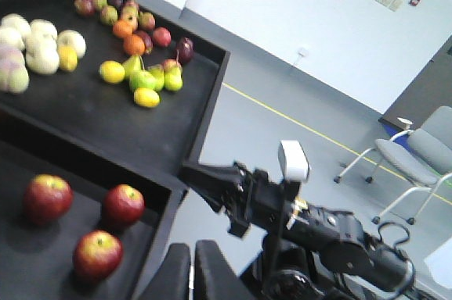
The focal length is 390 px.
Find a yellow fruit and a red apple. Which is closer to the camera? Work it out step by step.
Yellow fruit: at (112, 72), depth ≈ 113.6 cm
Red apple: at (48, 198), depth ≈ 62.1 cm
Depths: 62.1 < 113.6
Answer: red apple
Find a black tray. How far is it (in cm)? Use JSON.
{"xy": [93, 113], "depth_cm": 99.7}
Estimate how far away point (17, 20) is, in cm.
106.2
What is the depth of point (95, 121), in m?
0.971
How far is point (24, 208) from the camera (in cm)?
63.1
